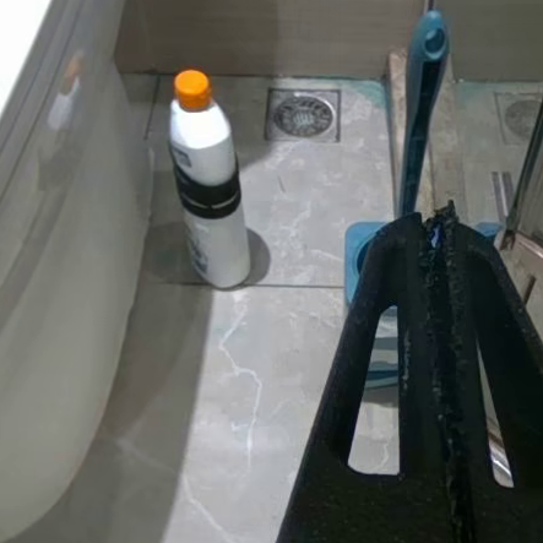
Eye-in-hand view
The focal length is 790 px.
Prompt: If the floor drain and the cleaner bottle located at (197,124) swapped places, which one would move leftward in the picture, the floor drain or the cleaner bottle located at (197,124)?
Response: the floor drain

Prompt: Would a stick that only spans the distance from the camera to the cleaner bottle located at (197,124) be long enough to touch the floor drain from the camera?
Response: no

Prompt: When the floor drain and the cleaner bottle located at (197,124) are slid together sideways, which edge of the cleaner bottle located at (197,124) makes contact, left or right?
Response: right

